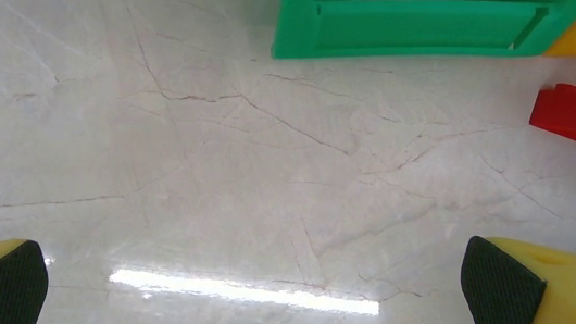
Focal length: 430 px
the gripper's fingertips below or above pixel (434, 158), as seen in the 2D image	Below.
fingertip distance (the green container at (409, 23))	0.114 m.
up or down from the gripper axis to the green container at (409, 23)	Up.
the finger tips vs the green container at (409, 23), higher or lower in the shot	Lower.
